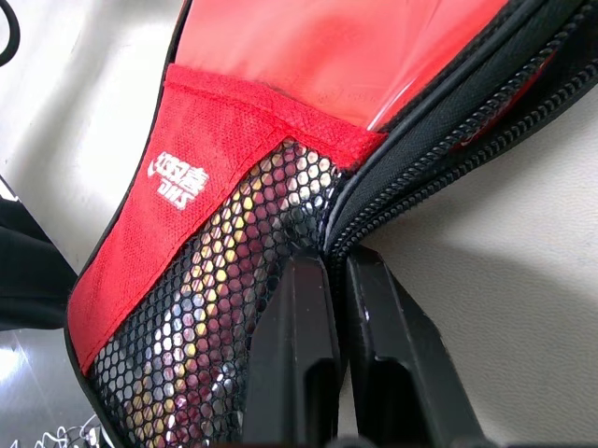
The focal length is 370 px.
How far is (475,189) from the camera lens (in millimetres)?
100

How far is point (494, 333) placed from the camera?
93 mm

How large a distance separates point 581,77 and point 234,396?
4.22 inches

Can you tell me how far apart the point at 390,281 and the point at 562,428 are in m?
0.057

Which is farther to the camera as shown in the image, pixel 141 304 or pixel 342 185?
pixel 141 304

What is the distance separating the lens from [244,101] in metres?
0.112

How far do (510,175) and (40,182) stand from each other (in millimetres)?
287

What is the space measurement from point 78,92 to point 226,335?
9.66 inches

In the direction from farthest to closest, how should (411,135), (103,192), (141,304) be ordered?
(103,192), (141,304), (411,135)

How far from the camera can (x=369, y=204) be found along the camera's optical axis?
0.081 metres

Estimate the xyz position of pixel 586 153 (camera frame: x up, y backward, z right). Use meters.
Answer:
(0.017, -0.088, 0.070)

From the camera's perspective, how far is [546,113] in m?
0.083

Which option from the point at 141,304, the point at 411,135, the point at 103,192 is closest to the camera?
the point at 411,135

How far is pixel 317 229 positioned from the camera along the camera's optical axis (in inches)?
3.56

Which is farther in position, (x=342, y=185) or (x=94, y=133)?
(x=94, y=133)

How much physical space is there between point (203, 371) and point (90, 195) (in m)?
0.168

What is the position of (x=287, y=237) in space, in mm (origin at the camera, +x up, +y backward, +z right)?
(-3, -96, -2)

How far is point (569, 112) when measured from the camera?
0.090m

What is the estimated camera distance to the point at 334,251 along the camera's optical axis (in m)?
0.085

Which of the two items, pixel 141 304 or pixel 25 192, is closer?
pixel 141 304

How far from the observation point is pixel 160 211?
127 millimetres

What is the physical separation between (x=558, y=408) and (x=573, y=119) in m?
0.069

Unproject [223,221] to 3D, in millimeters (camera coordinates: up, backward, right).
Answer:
(1, -106, -20)
